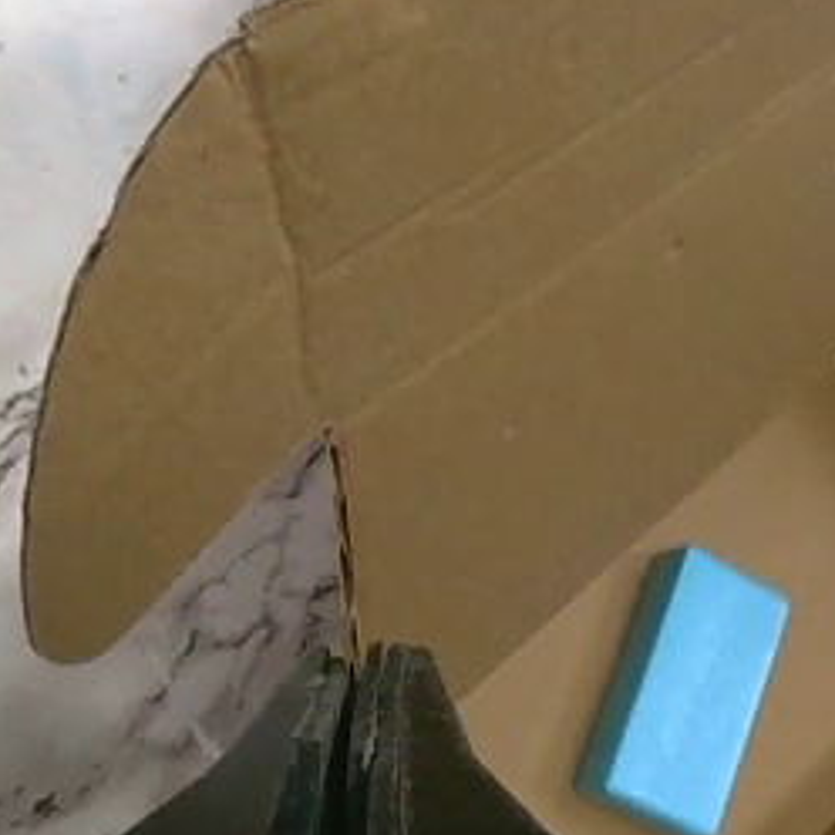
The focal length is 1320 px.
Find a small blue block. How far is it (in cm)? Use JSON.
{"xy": [695, 671], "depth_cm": 28.2}
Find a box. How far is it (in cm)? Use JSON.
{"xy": [574, 207], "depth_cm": 14.7}
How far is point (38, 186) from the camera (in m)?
0.272
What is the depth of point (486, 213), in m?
0.137
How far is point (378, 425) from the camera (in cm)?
14.9
